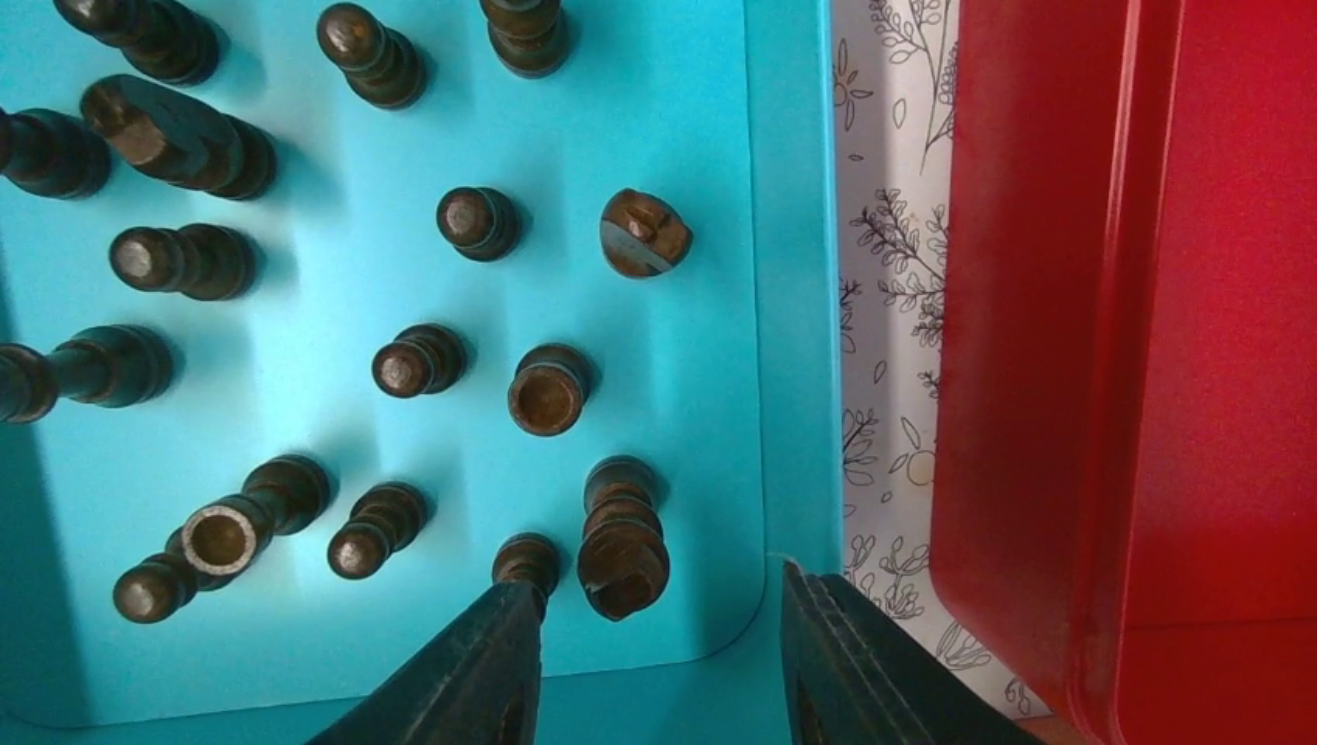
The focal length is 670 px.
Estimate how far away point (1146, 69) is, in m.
0.101
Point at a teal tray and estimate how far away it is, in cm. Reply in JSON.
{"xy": [679, 112], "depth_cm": 14.5}
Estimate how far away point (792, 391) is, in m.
0.125
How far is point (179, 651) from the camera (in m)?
0.151
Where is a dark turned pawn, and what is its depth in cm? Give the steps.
Pixel: (107, 368)
Edge pixels: (77, 334), (88, 402)
Apparent size = √((88 − 77)² + (402 − 334)²) = 69 px
Real size ≈ 1.3 cm
Distance = focal length × real size / apparent size = 670 × 1.3 / 69 = 12.6 cm
